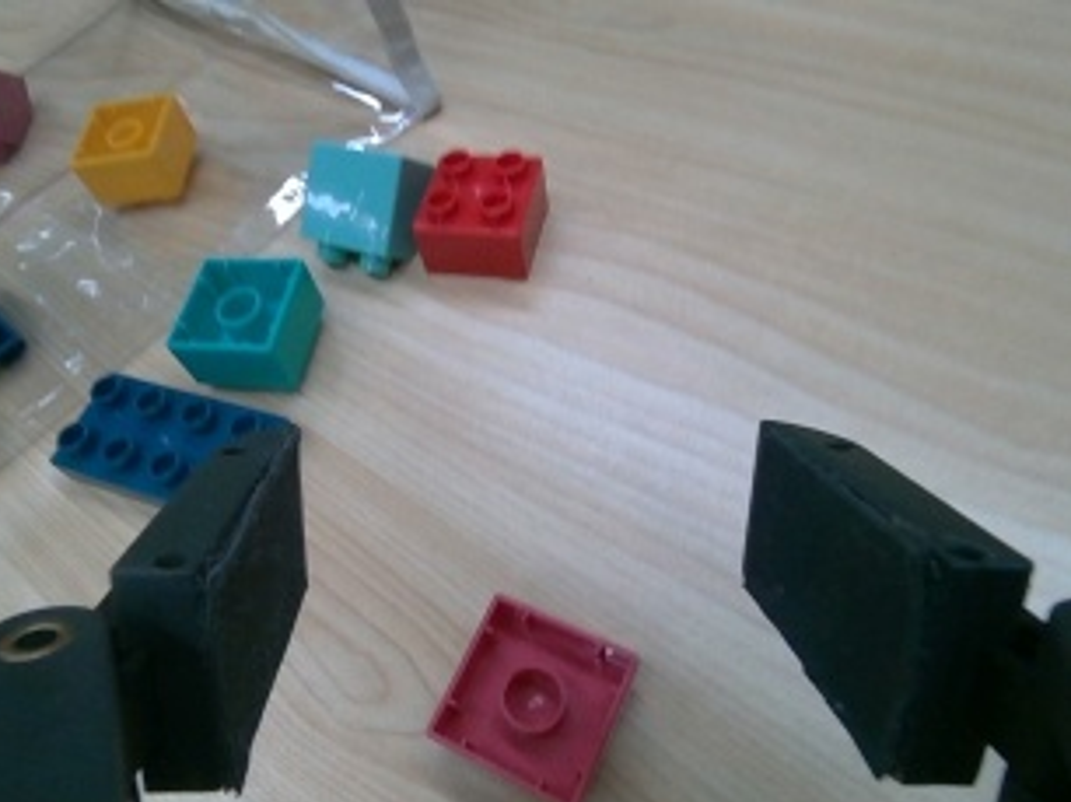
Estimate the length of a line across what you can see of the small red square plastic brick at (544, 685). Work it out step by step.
True size: about 3.1 cm
Edge pixels: (501, 772), (573, 628)
Apparent size = sqrt((573 - 501)^2 + (772 - 628)^2) = 161 px
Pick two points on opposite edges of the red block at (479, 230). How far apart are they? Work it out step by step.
True size: about 3.3 cm
Edge pixels: (475, 275), (486, 160)
Apparent size = sqrt((486 - 475)^2 + (275 - 160)^2) = 116 px
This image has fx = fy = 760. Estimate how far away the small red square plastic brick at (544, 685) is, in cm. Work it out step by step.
Distance = focal length * true size / apparent size = 760 * 3.1 / 161 = 14.6 cm
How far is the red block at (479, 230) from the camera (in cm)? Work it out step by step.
Distance = focal length * true size / apparent size = 760 * 3.3 / 116 = 21.6 cm
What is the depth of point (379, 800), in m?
0.155
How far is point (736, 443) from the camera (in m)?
0.182
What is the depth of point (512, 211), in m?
0.208
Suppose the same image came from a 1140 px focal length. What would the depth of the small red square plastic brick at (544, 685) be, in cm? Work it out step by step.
Distance = focal length * true size / apparent size = 1140 * 3.1 / 161 = 22.0 cm
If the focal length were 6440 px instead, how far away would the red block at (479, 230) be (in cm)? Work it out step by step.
Distance = focal length * true size / apparent size = 6440 * 3.3 / 116 = 183.2 cm
